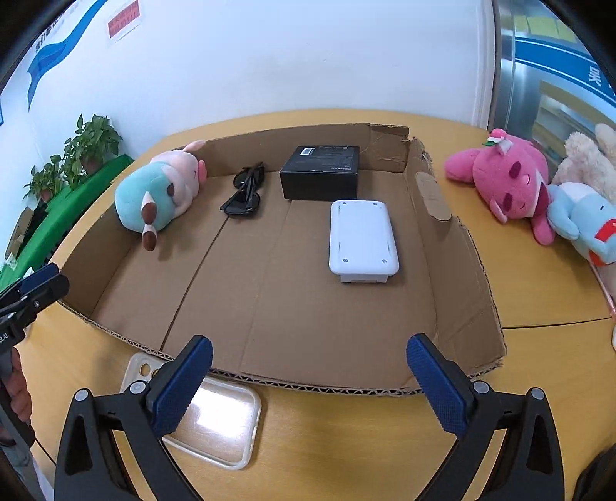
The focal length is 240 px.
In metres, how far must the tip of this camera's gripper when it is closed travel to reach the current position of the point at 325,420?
0.084

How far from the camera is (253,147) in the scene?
35.7 centimetres

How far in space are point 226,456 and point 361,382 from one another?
127 millimetres

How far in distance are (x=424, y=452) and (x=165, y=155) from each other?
0.480 meters

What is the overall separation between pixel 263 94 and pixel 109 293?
81.3 cm

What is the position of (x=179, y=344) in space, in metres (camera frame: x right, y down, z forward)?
(-0.126, 0.074, 0.199)

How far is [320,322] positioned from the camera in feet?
0.666

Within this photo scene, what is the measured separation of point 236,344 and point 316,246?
0.439 ft

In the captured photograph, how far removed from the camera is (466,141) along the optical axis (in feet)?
1.566

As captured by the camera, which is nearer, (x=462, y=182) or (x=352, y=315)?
(x=352, y=315)

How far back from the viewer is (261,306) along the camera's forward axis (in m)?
0.219

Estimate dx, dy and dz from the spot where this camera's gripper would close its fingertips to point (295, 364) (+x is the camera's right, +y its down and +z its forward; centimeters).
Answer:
(-1.2, 4.1, 5.2)

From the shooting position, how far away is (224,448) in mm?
141

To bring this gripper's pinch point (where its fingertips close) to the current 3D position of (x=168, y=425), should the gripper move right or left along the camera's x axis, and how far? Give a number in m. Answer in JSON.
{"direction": "left", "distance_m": 0.049}

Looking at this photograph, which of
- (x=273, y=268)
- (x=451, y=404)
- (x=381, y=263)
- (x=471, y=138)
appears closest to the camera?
(x=451, y=404)

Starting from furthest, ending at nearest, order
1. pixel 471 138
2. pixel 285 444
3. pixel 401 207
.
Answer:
pixel 471 138 → pixel 401 207 → pixel 285 444

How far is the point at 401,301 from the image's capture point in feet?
0.677

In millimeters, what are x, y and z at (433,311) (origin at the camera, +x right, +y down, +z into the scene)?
(115, 40, 195)

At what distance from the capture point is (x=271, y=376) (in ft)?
0.578

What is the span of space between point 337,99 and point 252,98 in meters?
0.316

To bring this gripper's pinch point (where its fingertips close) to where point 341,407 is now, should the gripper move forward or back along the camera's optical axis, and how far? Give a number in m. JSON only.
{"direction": "forward", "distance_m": 0.030}

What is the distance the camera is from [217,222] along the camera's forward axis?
31.2 cm

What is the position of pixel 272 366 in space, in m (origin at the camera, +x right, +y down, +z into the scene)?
(-0.029, 0.080, 0.182)

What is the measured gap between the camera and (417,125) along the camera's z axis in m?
0.553

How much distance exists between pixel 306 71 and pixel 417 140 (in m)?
0.613

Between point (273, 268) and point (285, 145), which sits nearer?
point (273, 268)

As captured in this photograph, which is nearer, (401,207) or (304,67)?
(401,207)
